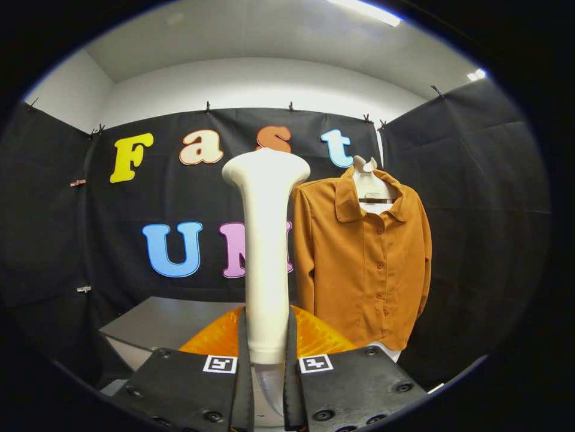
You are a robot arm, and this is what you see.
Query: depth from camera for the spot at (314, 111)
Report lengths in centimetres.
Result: 113.3cm
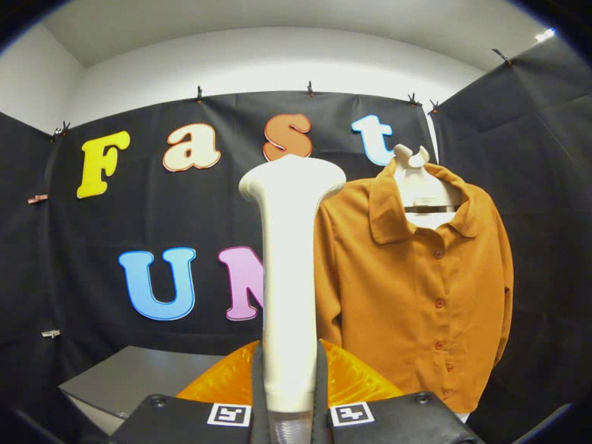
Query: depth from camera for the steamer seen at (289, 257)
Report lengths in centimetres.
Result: 13.5cm
